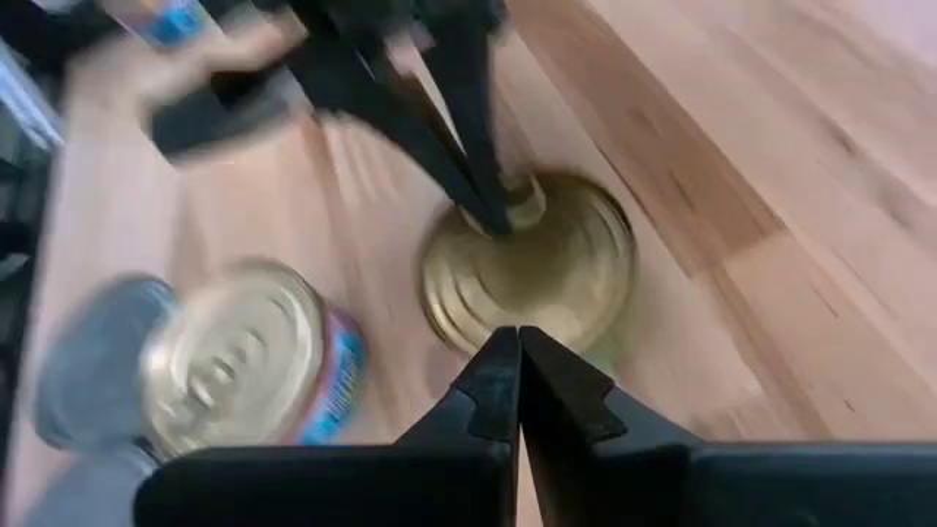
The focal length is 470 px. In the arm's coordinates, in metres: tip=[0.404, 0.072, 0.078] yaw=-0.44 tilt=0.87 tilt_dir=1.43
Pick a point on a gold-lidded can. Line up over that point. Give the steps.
Gold-lidded can: at (545, 277)
Where the gripper would land: (578, 410)
Error right in the picture: about -0.005 m
Error up in the picture: about 0.046 m
Picture right, in the arm's axes = (cos(yaw), sin(yaw)) = (cos(-0.44), sin(-0.44)) = (0.905, -0.426)
Picture up, in the arm's axes = (-sin(yaw), cos(yaw)) = (0.426, 0.905)
Move = error right * picture right + error up * picture up = -0.005 * (0.905, -0.426) + 0.046 * (0.426, 0.905) = (0.015, 0.044) m
Goal = tip + move = (0.404, 0.072) + (0.015, 0.044) = (0.419, 0.116) m
Length of the move = sqrt(0.015^2 + 0.044^2) = 0.046 m
Lined up before moving (within 0.02 m)? 0.046 >= 0.02, so no
